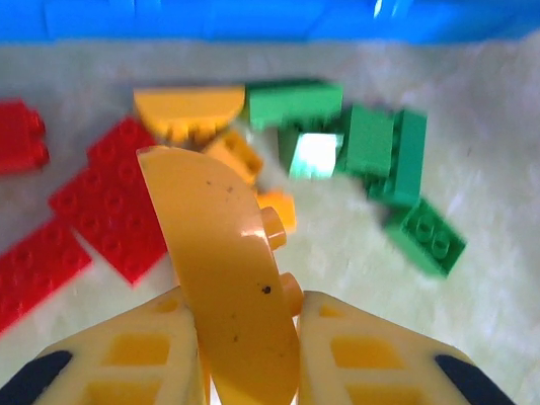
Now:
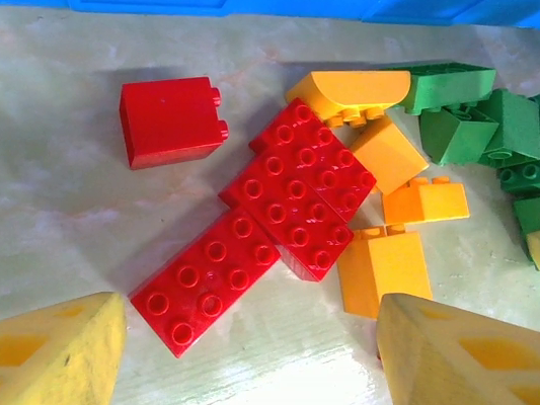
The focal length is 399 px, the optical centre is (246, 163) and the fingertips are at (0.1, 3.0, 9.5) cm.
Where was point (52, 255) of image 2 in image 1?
out of view
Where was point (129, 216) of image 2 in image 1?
out of view
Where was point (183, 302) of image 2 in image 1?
out of view
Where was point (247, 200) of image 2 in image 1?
[61, 211]
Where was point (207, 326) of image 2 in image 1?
[6, 325]
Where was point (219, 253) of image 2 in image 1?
[24, 259]
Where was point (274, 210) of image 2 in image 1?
[87, 220]
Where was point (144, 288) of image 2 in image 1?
out of view
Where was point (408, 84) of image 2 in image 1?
[242, 102]
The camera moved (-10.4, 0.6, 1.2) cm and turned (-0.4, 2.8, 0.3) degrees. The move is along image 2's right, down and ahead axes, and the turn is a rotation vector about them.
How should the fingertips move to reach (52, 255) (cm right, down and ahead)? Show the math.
In image 1: out of view, so can't triangulate
Depth by eye ≈ 17.2 cm
Right of the camera = (x - centre x) · depth / focal length = (52 - 246) · 17.2 / 399 = -8.4 cm
Down from the camera = (y - centre y) · depth / focal length = (255 - 163) · 17.2 / 399 = 4.0 cm
From the fingertips = (right, down, depth) - fingertips = (-8.4, 4.0, 17.2) - (0.1, 3.0, 9.5) = (-8.5, 1.0, 7.7) cm
Would the fingertips close on that exact spot? no
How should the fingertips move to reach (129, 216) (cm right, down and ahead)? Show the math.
In image 1: out of view, so can't triangulate
Depth by eye ≈ 18.6 cm
Right of the camera = (x - centre x) · depth / focal length = (129 - 246) · 18.6 / 399 = -5.5 cm
Down from the camera = (y - centre y) · depth / focal length = (216 - 163) · 18.6 / 399 = 2.5 cm
From the fingertips = (right, down, depth) - fingertips = (-5.5, 2.5, 18.6) - (0.1, 3.0, 9.5) = (-5.6, -0.5, 9.1) cm
Would the fingertips close on that exact spot? no
